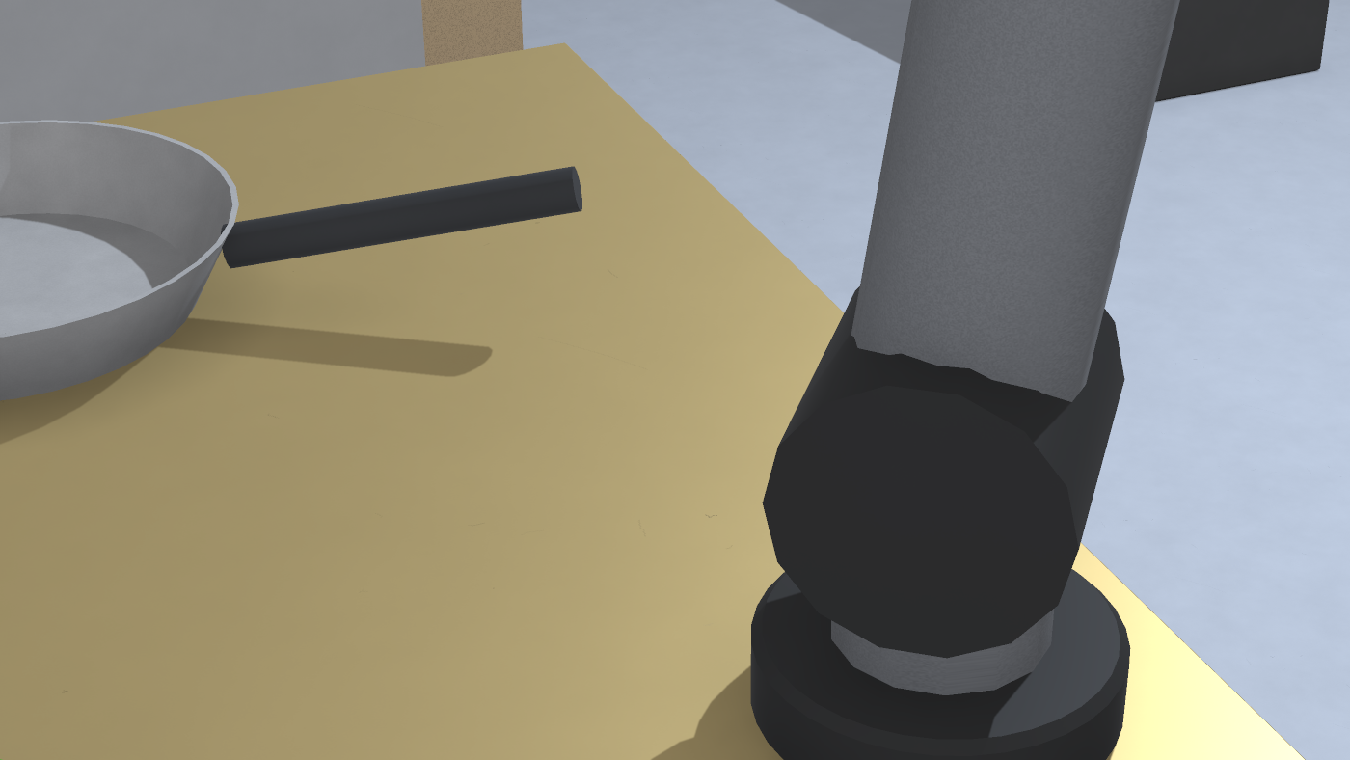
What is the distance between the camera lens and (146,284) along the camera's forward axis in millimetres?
1177

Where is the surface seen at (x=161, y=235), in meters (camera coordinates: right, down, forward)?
(-0.263, -0.074, 1.221)

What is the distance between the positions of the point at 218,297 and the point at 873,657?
1.520ft

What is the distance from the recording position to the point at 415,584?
0.959 metres

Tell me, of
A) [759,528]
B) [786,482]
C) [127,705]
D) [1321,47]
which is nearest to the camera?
[786,482]

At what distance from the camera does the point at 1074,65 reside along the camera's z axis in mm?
713

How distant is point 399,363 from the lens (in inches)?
43.91

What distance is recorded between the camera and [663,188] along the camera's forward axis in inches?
50.26

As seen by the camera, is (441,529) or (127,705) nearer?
(127,705)

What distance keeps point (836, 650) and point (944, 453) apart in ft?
0.398

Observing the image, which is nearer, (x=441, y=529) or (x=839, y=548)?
(x=839, y=548)

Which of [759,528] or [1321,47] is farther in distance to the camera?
[1321,47]

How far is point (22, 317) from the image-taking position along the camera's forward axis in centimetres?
114.8

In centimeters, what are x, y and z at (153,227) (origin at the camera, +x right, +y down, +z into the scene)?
(-26.8, -7.8, 122.6)

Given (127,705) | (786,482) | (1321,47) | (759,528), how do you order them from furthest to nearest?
(1321,47)
(759,528)
(127,705)
(786,482)

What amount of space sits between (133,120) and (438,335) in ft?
1.055

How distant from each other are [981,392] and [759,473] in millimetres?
276

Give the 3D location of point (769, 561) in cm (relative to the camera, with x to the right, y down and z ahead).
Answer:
(3.8, 7.4, 97.1)

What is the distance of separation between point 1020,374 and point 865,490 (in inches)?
2.49

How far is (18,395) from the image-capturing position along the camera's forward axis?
1.088 metres

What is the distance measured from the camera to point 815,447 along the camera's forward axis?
0.782 m

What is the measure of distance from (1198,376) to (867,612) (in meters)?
1.764

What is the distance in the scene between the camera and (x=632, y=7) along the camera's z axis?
3.430m
